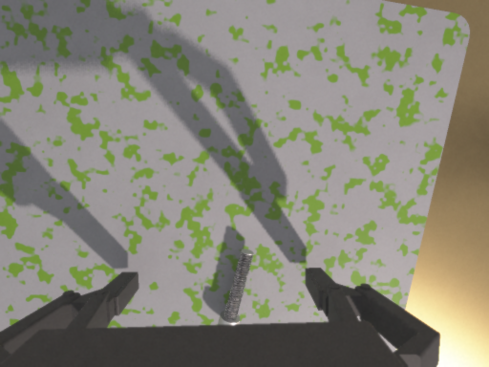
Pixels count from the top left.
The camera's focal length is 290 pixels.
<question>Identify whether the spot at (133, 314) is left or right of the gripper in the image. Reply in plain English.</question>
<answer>Looks like left.</answer>
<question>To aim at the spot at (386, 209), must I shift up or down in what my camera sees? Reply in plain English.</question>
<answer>Up.</answer>
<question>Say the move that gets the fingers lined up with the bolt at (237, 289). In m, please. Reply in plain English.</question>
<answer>That's 0.01 m right and 0.01 m down.</answer>
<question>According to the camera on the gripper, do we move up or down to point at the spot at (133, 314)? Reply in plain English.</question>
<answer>Direction: down.</answer>
